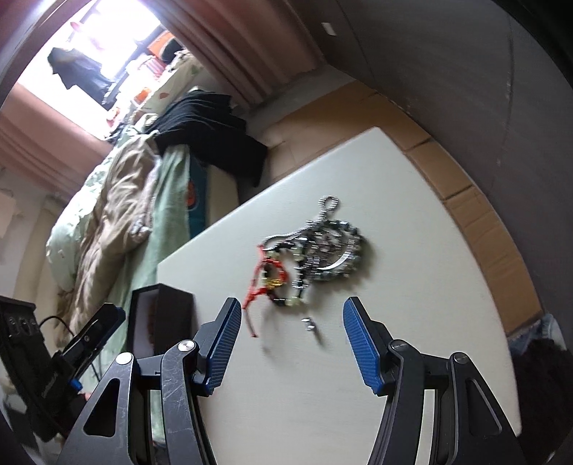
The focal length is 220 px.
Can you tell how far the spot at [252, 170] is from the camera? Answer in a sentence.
Relative to the camera, the spot at [252, 170] sits at a depth of 1035 mm.
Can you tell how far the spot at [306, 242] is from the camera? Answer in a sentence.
Relative to the camera, the spot at [306, 242] sits at a depth of 218 mm.
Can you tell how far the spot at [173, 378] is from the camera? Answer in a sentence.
Relative to the camera, the spot at [173, 378] sits at a depth of 54 mm.
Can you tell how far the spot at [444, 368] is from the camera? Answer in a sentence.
Relative to the camera, the spot at [444, 368] sits at a depth of 57 mm.
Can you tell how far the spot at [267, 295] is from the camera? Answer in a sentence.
Relative to the camera, the spot at [267, 295] sits at a depth of 226 mm.
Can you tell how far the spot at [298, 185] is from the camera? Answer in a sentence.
Relative to the camera, the spot at [298, 185] sits at a depth of 271 mm.
